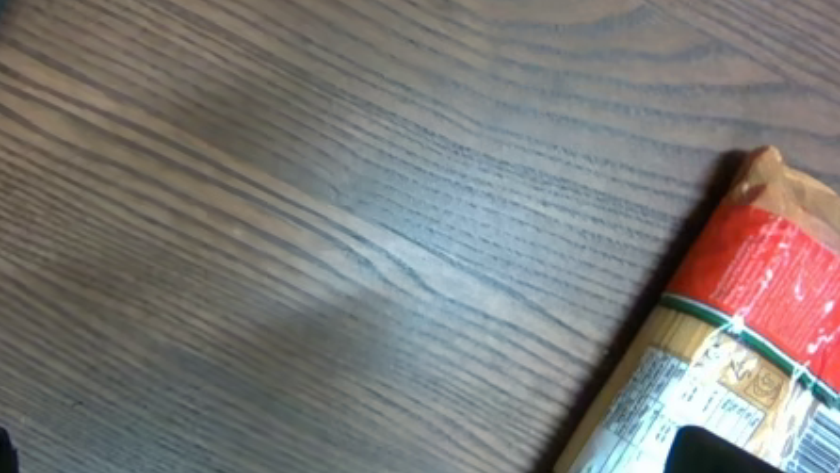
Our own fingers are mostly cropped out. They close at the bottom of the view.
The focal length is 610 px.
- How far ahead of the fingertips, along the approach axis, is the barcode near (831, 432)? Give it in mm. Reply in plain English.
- To be level with the barcode near (831, 432), the gripper must still advance 88 millimeters.
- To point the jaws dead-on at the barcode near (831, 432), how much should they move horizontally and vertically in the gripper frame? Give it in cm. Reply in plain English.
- To center the barcode near (831, 432) on the tool axis, the gripper moves 17.3 centimeters to the right and 7.7 centimeters down.
